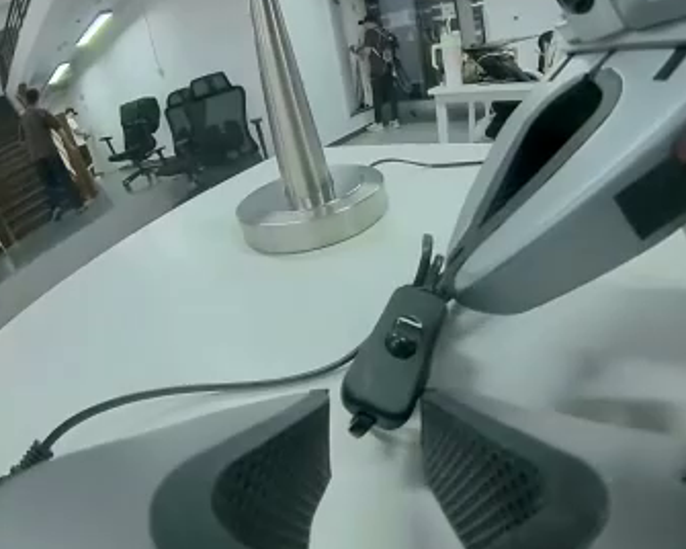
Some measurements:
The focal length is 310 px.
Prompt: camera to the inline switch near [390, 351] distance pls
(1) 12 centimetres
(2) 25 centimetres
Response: (1)

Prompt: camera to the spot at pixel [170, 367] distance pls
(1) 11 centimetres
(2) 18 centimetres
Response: (2)

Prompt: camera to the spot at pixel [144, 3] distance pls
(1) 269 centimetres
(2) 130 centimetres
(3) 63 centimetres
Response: (1)

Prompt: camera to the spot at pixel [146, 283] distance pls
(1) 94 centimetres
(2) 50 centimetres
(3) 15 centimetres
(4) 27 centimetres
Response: (4)

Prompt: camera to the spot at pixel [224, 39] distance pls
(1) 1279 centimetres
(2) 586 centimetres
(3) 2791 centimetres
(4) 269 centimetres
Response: (4)

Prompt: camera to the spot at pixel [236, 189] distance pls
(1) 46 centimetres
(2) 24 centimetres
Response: (1)

